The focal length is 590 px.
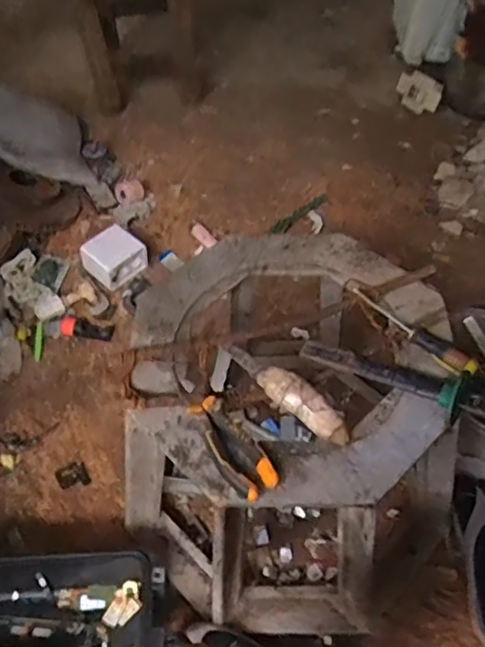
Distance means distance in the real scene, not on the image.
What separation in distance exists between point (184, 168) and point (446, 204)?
0.66 meters

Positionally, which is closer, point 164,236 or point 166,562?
point 166,562

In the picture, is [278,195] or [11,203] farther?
[278,195]

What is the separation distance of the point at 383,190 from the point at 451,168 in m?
0.24

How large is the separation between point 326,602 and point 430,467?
24.9 centimetres

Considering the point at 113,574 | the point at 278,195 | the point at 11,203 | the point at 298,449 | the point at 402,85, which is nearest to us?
the point at 298,449

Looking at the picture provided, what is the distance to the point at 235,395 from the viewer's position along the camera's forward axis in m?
1.09

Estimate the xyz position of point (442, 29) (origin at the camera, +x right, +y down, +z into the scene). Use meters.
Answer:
(0.589, -0.864, 1.736)

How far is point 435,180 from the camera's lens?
155.0cm

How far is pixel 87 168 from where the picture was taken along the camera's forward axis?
150.8 centimetres

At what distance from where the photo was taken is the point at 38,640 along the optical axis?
81.2 centimetres

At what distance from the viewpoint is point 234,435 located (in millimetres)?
636

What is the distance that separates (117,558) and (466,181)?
1.20 metres

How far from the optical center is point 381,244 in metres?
1.42

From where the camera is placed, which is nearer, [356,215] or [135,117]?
[356,215]

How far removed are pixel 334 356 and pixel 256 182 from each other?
0.85 metres

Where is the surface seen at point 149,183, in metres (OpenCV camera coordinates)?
(-0.238, -0.357, 1.525)

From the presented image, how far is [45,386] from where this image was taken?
3.689 ft

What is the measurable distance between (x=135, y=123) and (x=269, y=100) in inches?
16.49

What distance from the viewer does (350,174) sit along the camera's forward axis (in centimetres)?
148.9

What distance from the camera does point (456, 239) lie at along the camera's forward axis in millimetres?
1334

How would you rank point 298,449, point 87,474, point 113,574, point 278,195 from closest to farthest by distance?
point 298,449
point 113,574
point 87,474
point 278,195

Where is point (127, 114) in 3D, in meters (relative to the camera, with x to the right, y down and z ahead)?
(-0.307, -0.560, 1.602)
